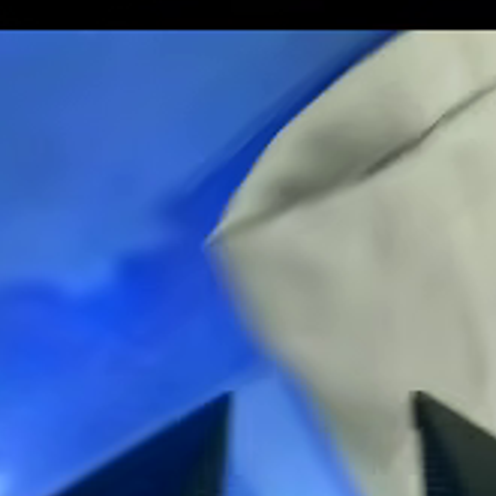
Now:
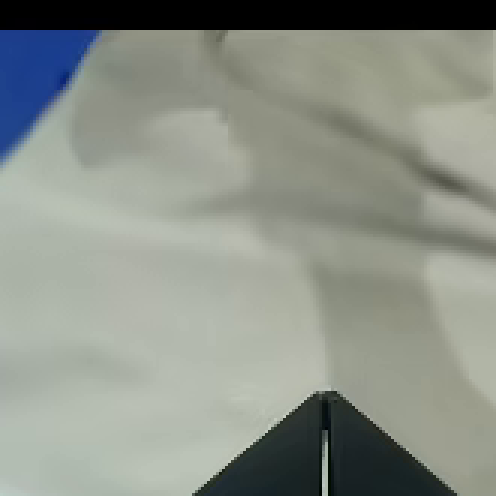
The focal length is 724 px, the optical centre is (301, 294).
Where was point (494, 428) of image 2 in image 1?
out of view
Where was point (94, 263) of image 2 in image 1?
out of view
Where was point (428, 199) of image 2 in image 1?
out of view
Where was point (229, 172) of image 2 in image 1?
out of view
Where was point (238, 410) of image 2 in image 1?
out of view
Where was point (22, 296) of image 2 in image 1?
out of view
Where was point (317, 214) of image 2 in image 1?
out of view
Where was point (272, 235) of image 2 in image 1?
out of view
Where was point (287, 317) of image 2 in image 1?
out of view
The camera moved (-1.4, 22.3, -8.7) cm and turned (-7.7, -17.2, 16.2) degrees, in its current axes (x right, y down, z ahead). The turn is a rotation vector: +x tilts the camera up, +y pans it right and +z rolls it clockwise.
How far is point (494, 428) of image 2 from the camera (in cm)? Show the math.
Match in image 1: out of view, so can't triangulate
Depth ≈ 34.9 cm
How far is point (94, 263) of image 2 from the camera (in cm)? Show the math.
Match in image 1: out of view, so can't triangulate
Depth ≈ 28.1 cm
